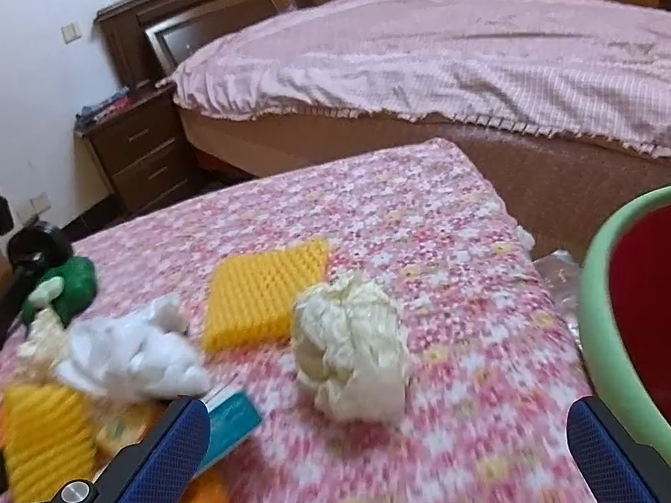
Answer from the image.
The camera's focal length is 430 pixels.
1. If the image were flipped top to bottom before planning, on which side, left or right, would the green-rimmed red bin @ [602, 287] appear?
right
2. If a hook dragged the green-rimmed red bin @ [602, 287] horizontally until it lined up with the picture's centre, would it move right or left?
left
